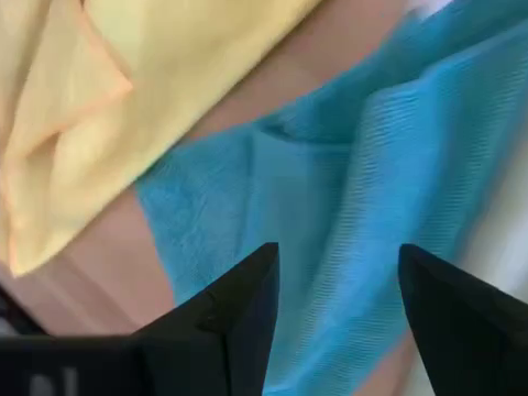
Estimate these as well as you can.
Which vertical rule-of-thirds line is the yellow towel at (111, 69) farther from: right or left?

Right.

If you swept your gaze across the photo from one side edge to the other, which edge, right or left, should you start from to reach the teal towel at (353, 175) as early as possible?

Right.

